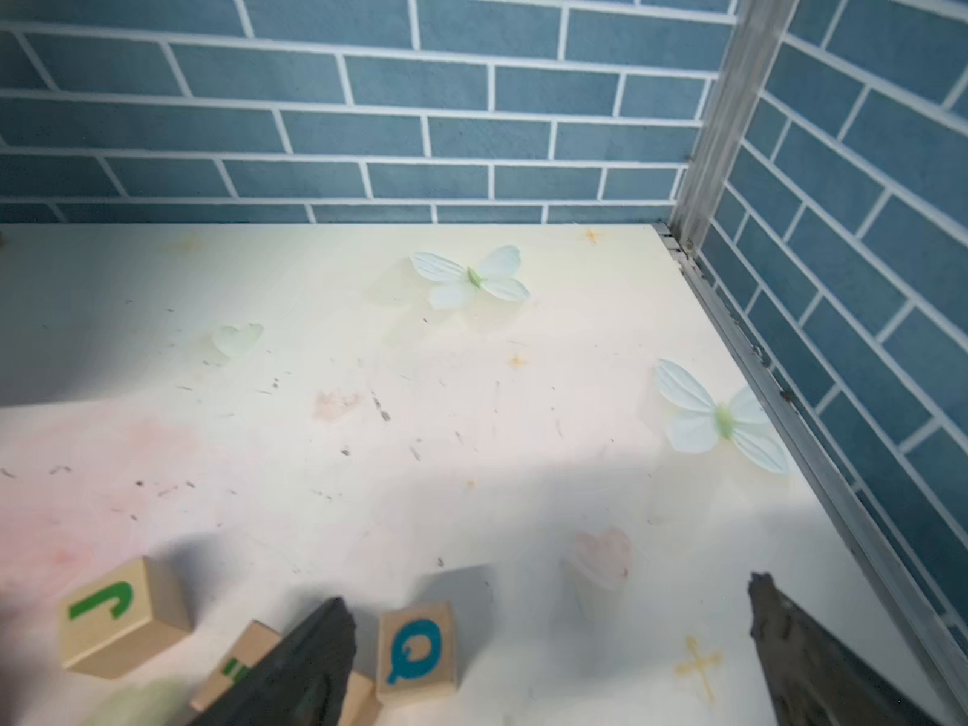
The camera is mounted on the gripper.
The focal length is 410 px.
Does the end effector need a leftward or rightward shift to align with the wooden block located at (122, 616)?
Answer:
Left.
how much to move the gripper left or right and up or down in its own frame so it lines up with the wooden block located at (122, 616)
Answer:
17cm left, 7cm down.
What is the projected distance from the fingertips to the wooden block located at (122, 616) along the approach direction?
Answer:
4cm.
